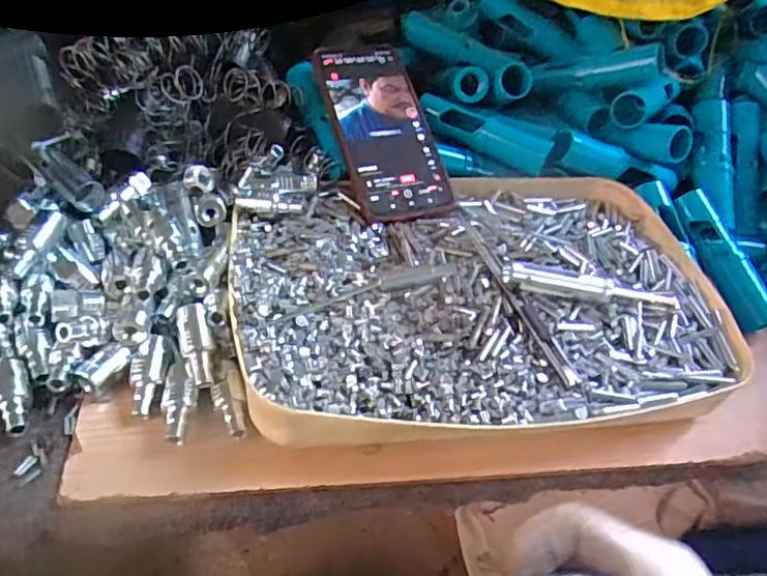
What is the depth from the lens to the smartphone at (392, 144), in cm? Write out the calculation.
Edge pixels: (356, 47), (411, 218)
Real size across the view ~ 14.4 cm
Size in the image = sqrt((411 - 356)**2 + (218 - 47)**2) = 180 px
Focal length ~ 600 px
Distance from the camera = focal length * real size / size in the image = 600 * 14.4 / 180 = 48.0 cm
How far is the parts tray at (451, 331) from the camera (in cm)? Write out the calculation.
Edge pixels: (230, 325), (717, 289)
Real size across the view ~ 34.5 cm
Size in the image = sqrt((717 - 230)**2 + (325 - 289)**2) = 488 px
Distance from the camera = focal length * real size / size in the image = 600 * 34.5 / 488 = 42.4 cm
